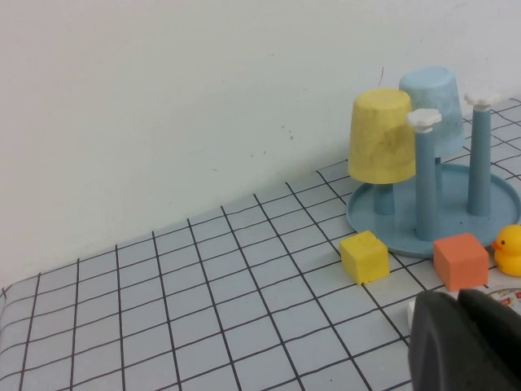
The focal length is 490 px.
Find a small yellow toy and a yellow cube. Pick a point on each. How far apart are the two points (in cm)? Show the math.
Small yellow toy: pixel (507, 244), depth ≈ 44.7 cm
Yellow cube: pixel (362, 252), depth ≈ 47.5 cm
Offset across the image ≈ 12.4 cm
Depth offset = 47.5 - 44.7 = 2.8 cm
Straight-line distance = sqrt(offset across the image^2 + depth offset^2) = sqrt(12.4^2 + 2.8^2) = 12.7 cm
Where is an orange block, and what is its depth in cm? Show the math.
Pixel: (460, 256)
Edges: (435, 267), (488, 256)
Span in the image = sqrt((488 - 435)^2 + (267 - 256)^2) = 54 px
True span ≈ 4.9 cm
Depth = focal length * true span / span in the image = 490 * 4.9 / 54 = 44.5 cm
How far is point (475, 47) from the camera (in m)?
0.719
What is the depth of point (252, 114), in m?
0.630
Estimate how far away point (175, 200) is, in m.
0.641
